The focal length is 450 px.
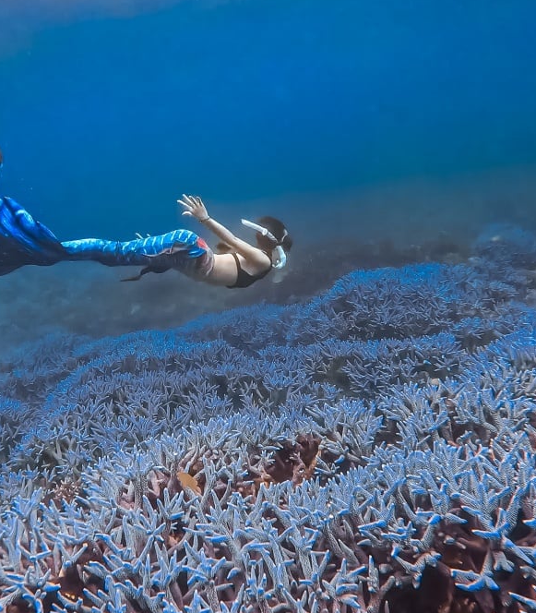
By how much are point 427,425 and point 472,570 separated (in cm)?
132

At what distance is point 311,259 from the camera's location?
15.7 m

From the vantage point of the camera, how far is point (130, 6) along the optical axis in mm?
30296

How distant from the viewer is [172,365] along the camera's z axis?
6.40 meters

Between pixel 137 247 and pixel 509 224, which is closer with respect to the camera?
pixel 137 247

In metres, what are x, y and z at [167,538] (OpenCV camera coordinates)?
(-0.58, 1.32, 2.52)

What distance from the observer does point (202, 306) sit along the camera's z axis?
628 inches

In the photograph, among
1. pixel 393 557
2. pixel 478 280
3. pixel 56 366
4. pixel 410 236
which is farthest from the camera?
pixel 410 236

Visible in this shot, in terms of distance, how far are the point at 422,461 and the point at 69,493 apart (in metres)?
2.67

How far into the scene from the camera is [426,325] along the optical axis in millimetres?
7049

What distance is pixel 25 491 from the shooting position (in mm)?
3461

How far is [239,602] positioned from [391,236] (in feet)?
63.9

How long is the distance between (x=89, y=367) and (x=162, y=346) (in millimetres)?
1239

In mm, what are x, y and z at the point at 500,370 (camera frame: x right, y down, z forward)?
(2018, 568, 4262)

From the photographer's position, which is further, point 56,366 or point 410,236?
point 410,236

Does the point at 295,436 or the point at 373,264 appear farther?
the point at 373,264

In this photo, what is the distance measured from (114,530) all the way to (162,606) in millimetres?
531

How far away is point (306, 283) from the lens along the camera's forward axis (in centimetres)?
1385

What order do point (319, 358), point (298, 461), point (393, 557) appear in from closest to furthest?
1. point (393, 557)
2. point (298, 461)
3. point (319, 358)

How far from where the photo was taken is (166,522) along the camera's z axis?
262 centimetres

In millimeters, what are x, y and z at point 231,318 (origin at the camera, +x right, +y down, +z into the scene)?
(-838, 255, 9689)

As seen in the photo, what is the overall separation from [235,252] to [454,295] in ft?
14.8

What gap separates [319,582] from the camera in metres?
2.26
